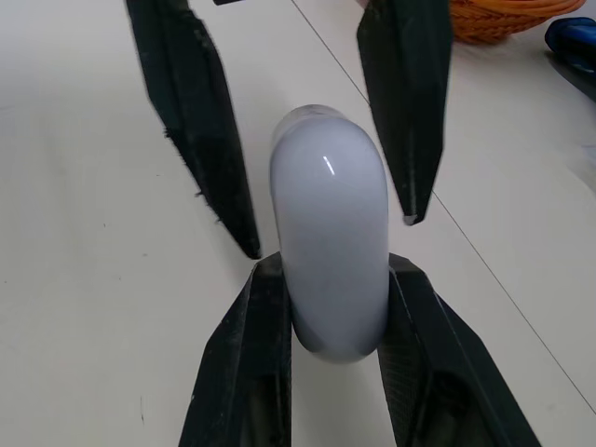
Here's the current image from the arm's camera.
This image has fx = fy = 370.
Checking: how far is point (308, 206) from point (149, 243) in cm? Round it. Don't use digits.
Fourteen centimetres

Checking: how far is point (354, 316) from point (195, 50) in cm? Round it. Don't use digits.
Seven centimetres

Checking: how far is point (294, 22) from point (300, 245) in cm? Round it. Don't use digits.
Thirty-six centimetres

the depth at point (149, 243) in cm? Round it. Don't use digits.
Nineteen centimetres

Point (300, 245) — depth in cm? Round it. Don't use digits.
Seven centimetres

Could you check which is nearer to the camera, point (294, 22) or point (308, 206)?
Point (308, 206)

